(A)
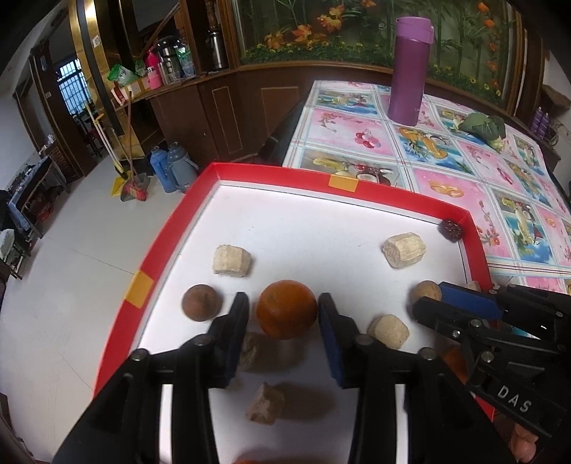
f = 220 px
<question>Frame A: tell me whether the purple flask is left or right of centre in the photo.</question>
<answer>right</answer>
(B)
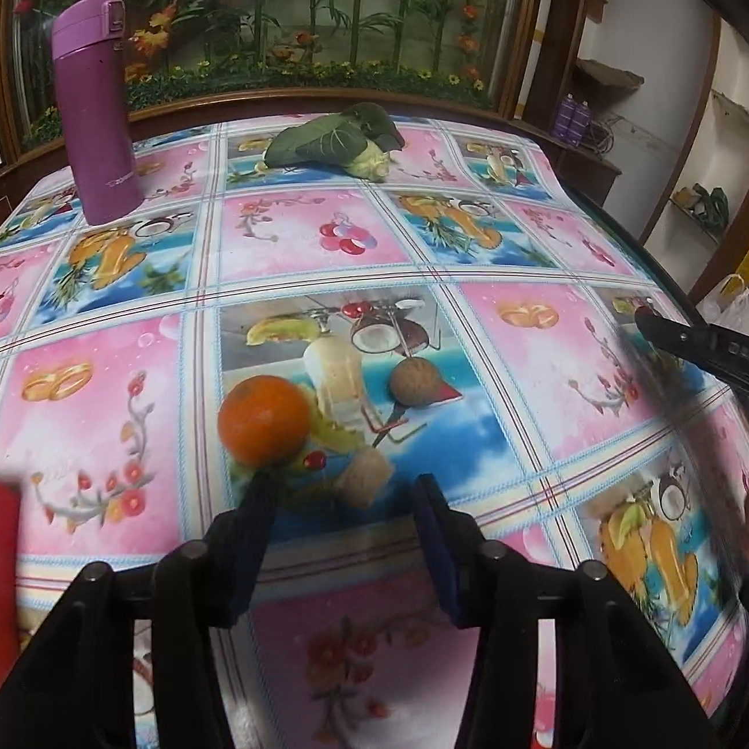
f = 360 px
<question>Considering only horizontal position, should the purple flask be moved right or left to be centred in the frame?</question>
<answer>right</answer>
